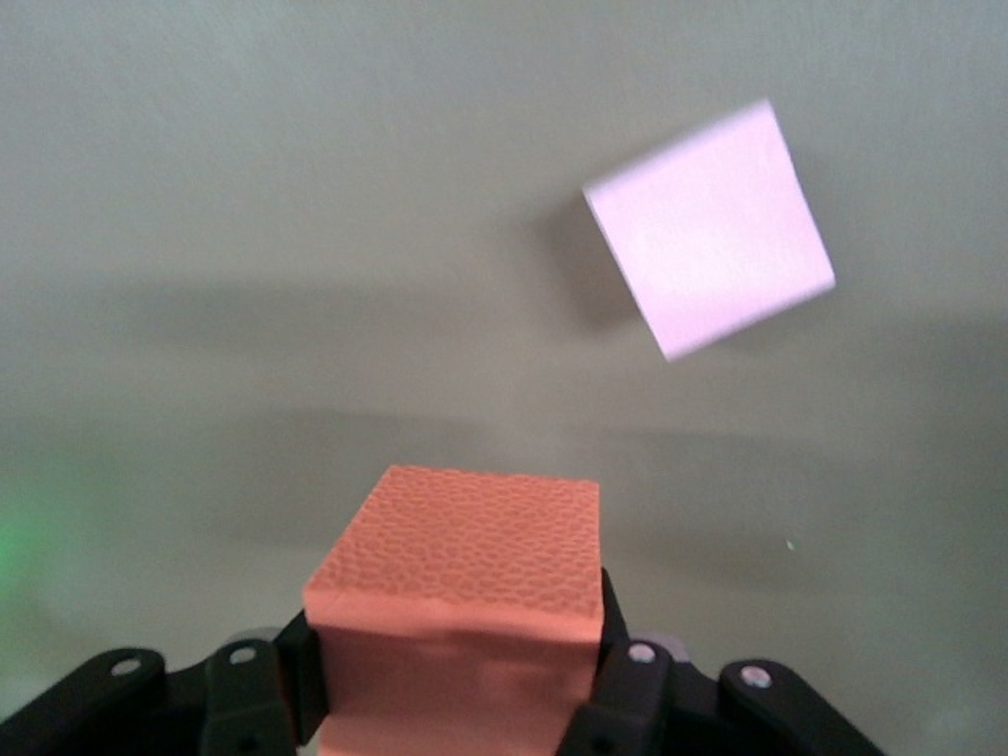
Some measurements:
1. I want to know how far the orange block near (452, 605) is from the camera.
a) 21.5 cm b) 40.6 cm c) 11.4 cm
c)
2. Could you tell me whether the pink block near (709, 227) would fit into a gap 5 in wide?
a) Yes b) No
a)
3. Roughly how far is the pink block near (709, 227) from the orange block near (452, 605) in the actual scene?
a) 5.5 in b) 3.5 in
a)
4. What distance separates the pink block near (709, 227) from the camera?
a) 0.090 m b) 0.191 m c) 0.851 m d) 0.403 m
b)
